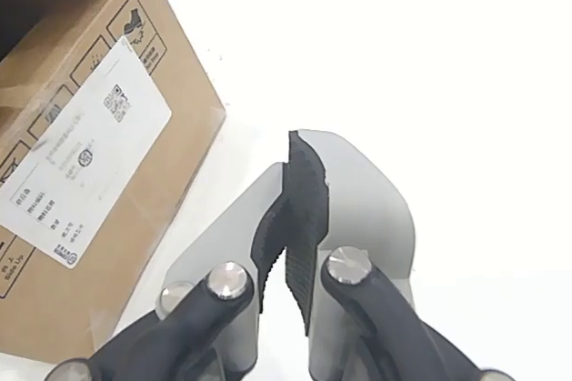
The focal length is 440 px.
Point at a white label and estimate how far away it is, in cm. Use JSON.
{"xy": [65, 187], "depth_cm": 25.4}
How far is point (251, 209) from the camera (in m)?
0.109
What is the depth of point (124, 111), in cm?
28.2
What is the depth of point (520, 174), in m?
0.316
